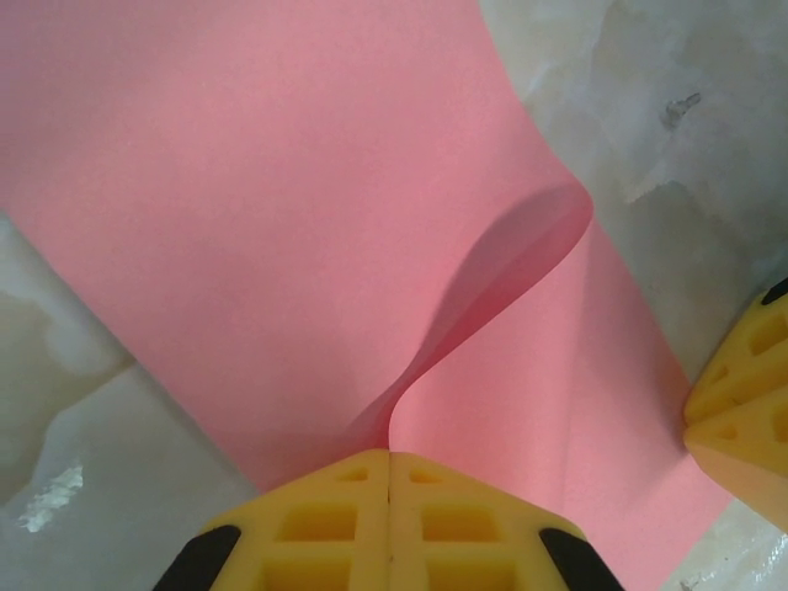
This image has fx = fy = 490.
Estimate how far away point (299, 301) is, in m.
0.096
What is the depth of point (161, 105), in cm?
8.7
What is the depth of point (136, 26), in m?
0.085
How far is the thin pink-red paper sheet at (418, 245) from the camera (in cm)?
10.5
